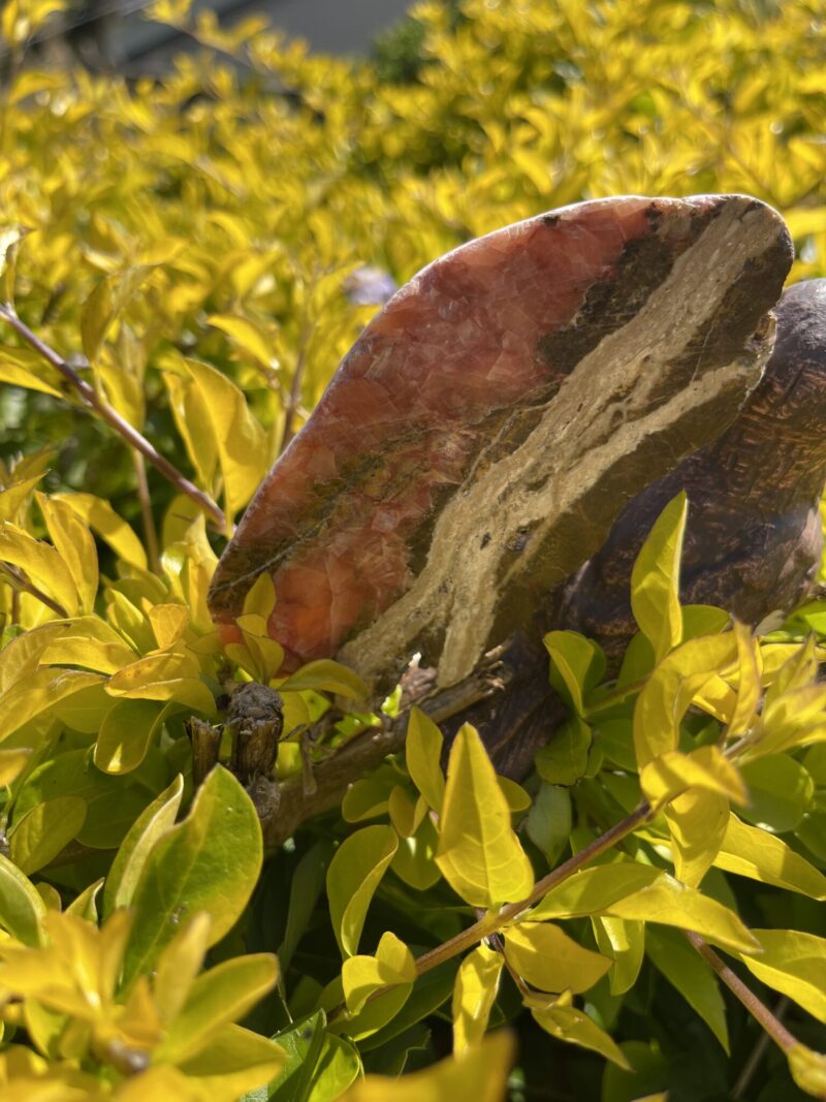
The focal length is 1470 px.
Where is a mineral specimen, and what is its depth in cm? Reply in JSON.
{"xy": [506, 426], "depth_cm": 31.9}
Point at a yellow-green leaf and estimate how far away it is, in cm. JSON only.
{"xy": [478, 829], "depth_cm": 26.6}
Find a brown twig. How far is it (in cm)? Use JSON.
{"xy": [372, 752], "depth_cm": 34.1}
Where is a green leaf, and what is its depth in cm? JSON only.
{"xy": [196, 872], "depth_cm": 26.4}
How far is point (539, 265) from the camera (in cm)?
30.6
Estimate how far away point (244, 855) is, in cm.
26.4
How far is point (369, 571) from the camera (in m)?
0.333
